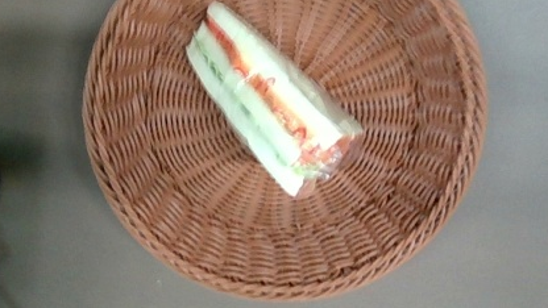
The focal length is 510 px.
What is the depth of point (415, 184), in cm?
40.8
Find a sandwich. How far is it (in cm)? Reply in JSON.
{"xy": [273, 102], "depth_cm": 31.8}
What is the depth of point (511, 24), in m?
0.40
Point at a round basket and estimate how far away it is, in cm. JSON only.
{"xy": [405, 217], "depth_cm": 40.8}
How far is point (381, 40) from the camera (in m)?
0.39
